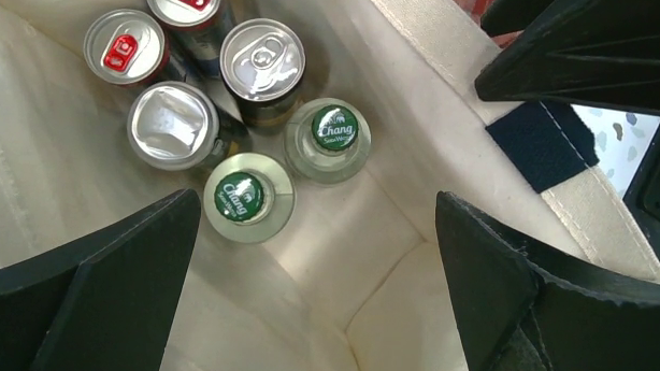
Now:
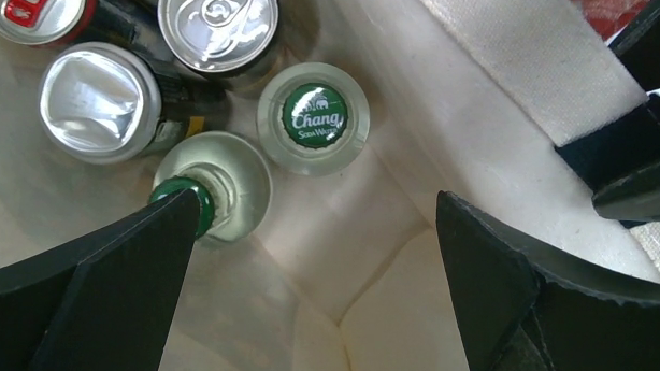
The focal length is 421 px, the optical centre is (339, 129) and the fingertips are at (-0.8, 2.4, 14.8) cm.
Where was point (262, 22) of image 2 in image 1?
[293, 66]
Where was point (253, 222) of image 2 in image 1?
[283, 223]
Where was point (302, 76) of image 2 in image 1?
[321, 104]
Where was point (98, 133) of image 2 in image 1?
[174, 145]
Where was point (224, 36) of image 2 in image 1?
[266, 75]
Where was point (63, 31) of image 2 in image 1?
[147, 74]
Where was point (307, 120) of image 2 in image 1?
[330, 130]
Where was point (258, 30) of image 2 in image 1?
[290, 71]
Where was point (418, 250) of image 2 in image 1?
[414, 261]
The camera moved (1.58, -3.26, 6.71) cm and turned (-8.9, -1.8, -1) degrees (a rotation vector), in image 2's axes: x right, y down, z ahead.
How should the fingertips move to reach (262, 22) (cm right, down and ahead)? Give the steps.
Match in image 1: (293, 66)
Lens distortion: small
Corrected for the turn = (293, 66) rotated by (8.9, 1.8, 1) degrees = (307, -3)
Shift in x = 307 - 262 = 45 px
Pixels from centre = 307 - 339 = -32 px
Depth = (focal length × move right - pixels from centre × move ahead) / shift = (421 × 1.58 - (-32) × 6.71) / 45 = (665.18 - (-214.72)) / 45 = 879.9 / 45 = 19.6 cm
Right of the camera = (x - centre x) × depth / focal length = (262 - 339) × 19.6 / 421 = -3.6 cm
Down from the camera = (y - centre y) × depth / focal length = (22 - 129) × 19.6 / 421 = -5.0 cm
Offset = (right, down, depth) - fingertips = (-3.6, -5.0, 19.6) - (-0.8, 2.4, 14.8) = (-2.8, -7.4, 4.8) cm
Between the fingers? no
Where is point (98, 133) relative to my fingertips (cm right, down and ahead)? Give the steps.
Match in image 1: (174, 145)
Lens distortion: small
Corrected for the turn = (174, 145) rotated by (8.9, 1.8, 1) degrees = (188, 77)
Shift in x = 188 - 98 = 90 px
Pixels from centre = 188 - 339 = -151 px
Depth = (focal length × move right - pixels from centre × move ahead) / shift = (421 × 1.58 - (-151) × 6.71) / 90 = (665.18 - (-1013.21)) / 90 = 1678.39 / 90 = 18.6 cm
Right of the camera = (x - centre x) × depth / focal length = (98 - 339) × 18.6 / 421 = -10.6 cm
Down from the camera = (y - centre y) × depth / focal length = (133 - 129) × 18.6 / 421 = 0.2 cm
Offset = (right, down, depth) - fingertips = (-10.6, 0.2, 18.6) - (-0.8, 2.4, 14.8) = (-9.8, -2.2, 3.8) cm
Between the fingers? no
